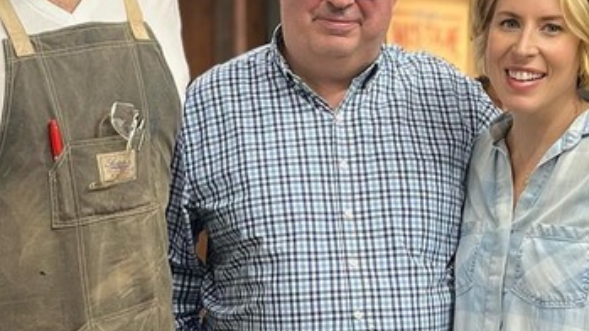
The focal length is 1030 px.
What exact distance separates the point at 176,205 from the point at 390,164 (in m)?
0.41

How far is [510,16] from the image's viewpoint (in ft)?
5.69

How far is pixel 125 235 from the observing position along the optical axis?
1.76m

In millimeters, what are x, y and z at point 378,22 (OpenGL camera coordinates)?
(150, 255, -1857)

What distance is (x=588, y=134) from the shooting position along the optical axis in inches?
67.1

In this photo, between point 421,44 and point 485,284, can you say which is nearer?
point 485,284

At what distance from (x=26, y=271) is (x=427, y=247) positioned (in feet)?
2.31

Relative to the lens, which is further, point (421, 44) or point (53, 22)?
point (421, 44)

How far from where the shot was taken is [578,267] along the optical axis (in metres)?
1.67

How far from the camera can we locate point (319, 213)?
6.07ft

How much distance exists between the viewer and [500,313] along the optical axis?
1777 millimetres

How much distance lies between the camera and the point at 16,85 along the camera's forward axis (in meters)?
1.65

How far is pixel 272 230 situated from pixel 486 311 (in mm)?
386

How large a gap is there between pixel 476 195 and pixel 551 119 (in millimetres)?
206

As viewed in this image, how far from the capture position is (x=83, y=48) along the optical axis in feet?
5.67

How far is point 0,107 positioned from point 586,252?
37.5 inches

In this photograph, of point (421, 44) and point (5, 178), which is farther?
point (421, 44)

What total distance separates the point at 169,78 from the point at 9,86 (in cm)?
34

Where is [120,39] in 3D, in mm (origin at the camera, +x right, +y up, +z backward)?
(-305, 221, -1793)

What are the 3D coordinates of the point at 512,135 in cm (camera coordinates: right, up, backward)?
(38, 5, -185)

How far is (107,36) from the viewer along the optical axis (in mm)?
1768
